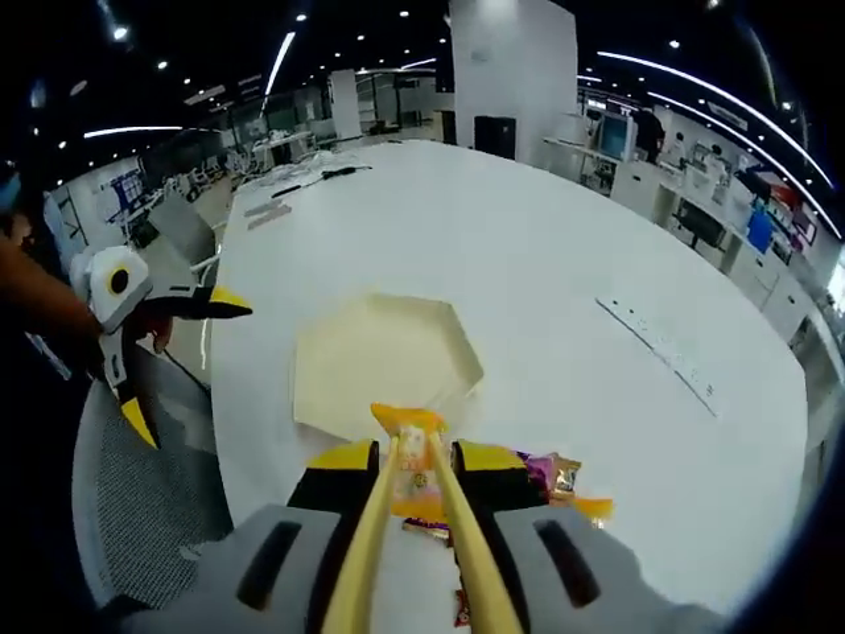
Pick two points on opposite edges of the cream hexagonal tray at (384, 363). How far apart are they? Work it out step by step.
Actual size ≈ 20.3 cm
Opposite edges: (290, 377), (474, 352)
Apparent size = √((474 − 290)² + (377 − 352)²) = 186 px
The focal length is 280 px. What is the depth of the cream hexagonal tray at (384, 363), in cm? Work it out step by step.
Distance from the camera = focal length × actual size ÷ apparent size = 280 × 20.3 ÷ 186 = 30.6 cm
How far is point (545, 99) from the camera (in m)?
1.950
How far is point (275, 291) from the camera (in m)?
0.447
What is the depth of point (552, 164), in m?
2.413
